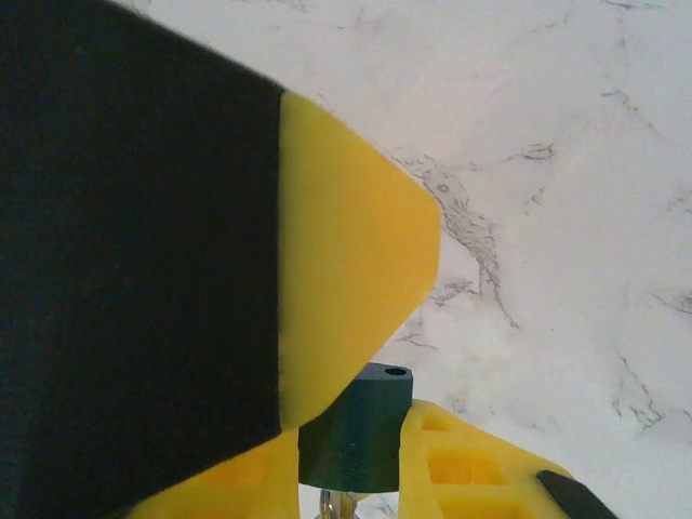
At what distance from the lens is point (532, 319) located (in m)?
0.185

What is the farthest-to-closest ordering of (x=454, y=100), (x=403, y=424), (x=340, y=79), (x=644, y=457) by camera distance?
(x=340, y=79), (x=454, y=100), (x=644, y=457), (x=403, y=424)

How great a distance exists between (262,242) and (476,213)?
0.567ft

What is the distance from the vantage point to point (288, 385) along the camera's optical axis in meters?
0.045

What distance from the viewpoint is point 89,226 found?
0.036 meters

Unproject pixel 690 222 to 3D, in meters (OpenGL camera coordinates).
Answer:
(0.138, 0.016, -0.168)

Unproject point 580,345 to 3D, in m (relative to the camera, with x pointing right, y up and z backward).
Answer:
(0.099, -0.035, -0.178)

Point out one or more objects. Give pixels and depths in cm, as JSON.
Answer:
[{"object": "teal padlock", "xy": [357, 427], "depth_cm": 8.6}]

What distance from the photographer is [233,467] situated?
0.069m

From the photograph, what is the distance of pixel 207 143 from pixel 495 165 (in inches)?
7.12

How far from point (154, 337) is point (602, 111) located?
0.675 feet

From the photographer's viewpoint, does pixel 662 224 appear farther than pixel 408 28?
No

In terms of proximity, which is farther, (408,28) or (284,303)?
(408,28)

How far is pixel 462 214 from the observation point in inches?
7.85

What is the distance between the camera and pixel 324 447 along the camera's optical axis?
8.8 cm

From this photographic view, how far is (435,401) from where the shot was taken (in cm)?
19.6

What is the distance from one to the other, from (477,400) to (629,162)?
12.1 cm

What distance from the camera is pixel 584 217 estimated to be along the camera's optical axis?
182 mm
